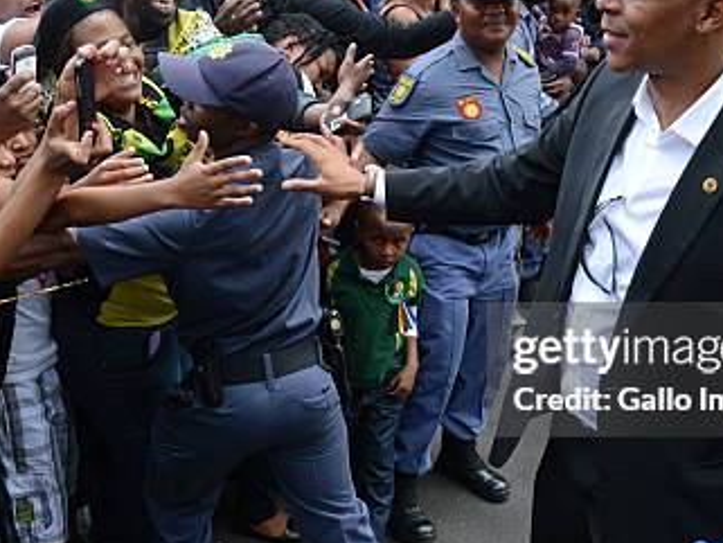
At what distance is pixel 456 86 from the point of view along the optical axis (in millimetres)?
3859

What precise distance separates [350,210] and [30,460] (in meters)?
1.28

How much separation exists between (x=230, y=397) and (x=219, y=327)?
19cm

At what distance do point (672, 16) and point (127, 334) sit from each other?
1.78 m

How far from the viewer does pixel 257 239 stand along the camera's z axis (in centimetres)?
268

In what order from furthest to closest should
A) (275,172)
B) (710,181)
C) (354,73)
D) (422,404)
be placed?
(422,404)
(354,73)
(275,172)
(710,181)

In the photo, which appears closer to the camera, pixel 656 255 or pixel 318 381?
pixel 656 255

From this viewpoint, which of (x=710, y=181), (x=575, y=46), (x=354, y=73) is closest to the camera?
(x=710, y=181)

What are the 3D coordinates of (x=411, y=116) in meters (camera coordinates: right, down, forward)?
(0.19, -0.59, 3.88)

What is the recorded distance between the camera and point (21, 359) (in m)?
2.89

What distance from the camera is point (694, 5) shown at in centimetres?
201

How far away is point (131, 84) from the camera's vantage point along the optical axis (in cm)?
297

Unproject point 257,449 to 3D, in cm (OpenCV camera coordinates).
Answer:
(-28, 48, 286)

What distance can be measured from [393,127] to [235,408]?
152cm

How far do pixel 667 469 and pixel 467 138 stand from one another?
1.98 meters

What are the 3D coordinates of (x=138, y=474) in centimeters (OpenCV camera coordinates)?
(-72, 65, 337)

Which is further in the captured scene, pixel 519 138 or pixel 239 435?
pixel 519 138

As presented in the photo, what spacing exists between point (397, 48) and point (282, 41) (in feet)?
1.94

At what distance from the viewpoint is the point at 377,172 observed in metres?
2.69

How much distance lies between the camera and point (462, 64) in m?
3.90

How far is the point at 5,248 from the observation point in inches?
79.8

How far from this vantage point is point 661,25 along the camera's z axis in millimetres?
2039

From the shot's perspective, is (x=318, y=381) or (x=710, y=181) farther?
(x=318, y=381)
